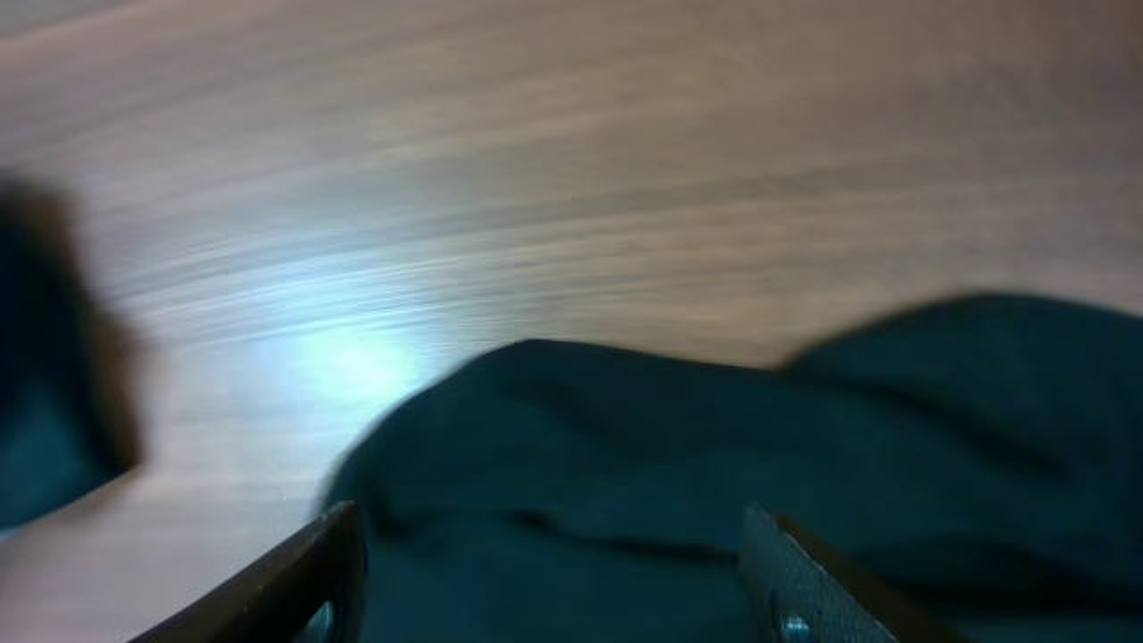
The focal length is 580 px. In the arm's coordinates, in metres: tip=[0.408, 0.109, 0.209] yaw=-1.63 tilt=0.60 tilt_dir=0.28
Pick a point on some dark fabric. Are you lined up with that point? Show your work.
Dark fabric: at (558, 479)
Spot straight below the gripper: (659, 440)
Error right in the image ≈ -0.053 m
Error up in the image ≈ -0.021 m
Image right, in the arm's axes = (cos(yaw), sin(yaw)) = (cos(-1.63), sin(-1.63)) = (-0.059, -0.998)
Image up, in the arm's axes = (-sin(yaw), cos(yaw)) = (0.998, -0.059)
Move = error right × image right + error up × image up = -0.053 × (-0.059, -0.998) + (-0.021) × (0.998, -0.059) = (-0.018, 0.054) m
Target = tip + move = (0.408, 0.109) + (-0.018, 0.054) = (0.390, 0.163) m
Distance to move = √((-0.018)² + 0.054²) = 0.057 m
Lined up (within 0.02 m)? 0.057 ≥ 0.02, so no
